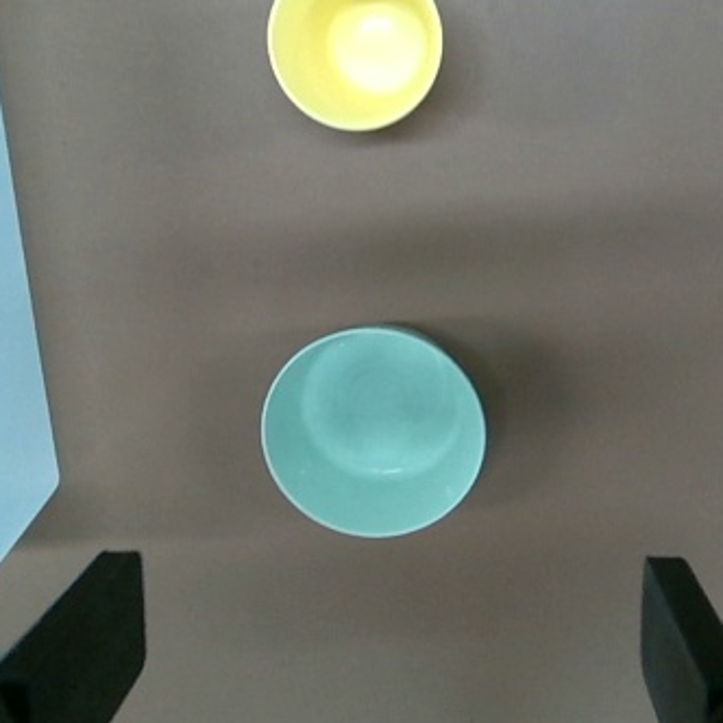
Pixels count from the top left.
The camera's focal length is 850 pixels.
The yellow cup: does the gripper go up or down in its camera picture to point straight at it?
up
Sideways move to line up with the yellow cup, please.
4.1 centimeters to the left
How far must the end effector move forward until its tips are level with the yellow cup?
approx. 29.1 centimeters
